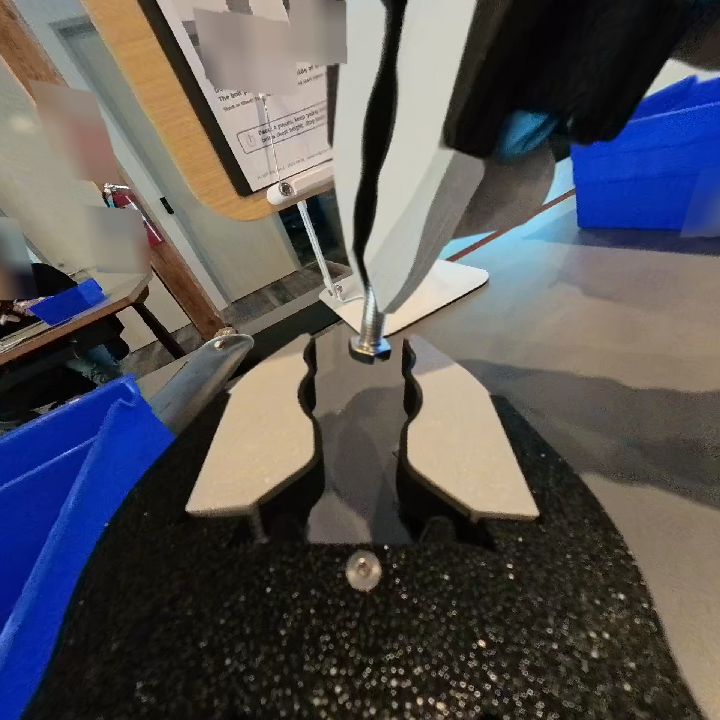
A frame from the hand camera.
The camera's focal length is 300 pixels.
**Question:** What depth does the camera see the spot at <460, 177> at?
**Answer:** approximately 76mm

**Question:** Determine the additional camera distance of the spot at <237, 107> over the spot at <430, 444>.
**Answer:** approximately 191mm

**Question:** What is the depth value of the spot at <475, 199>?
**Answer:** approximately 91mm

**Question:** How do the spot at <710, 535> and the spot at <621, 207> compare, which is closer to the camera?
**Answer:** the spot at <710, 535>

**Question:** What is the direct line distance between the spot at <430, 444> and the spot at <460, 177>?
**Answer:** approximately 68mm

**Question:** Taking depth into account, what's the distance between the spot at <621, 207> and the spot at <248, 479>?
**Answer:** approximately 427mm

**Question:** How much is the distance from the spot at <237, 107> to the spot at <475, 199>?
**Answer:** approximately 287mm

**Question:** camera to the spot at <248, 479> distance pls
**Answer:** approximately 68mm

